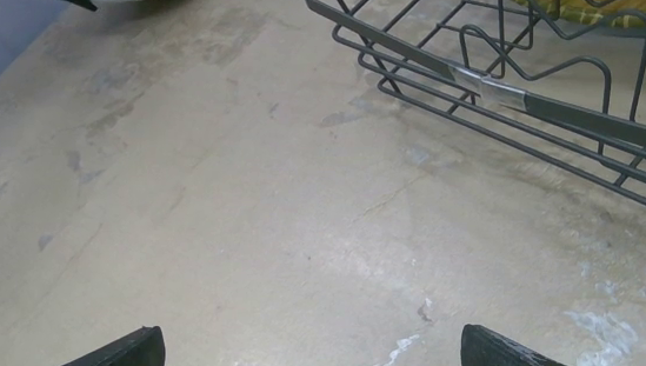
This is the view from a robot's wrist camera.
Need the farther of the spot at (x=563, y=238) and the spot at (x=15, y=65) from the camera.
The spot at (x=15, y=65).
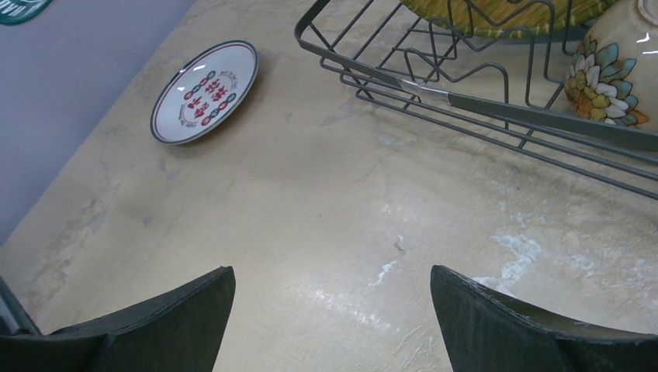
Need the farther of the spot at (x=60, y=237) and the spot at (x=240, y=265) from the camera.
The spot at (x=60, y=237).
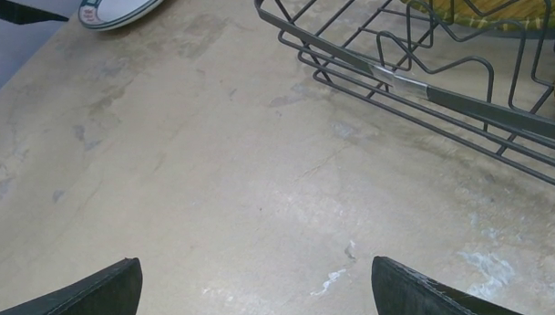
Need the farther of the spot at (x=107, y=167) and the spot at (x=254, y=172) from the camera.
The spot at (x=107, y=167).
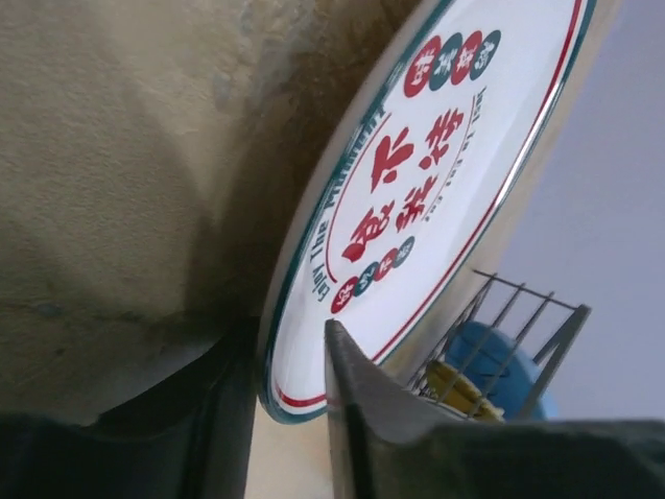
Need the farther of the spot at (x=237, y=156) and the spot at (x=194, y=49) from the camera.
The spot at (x=237, y=156).
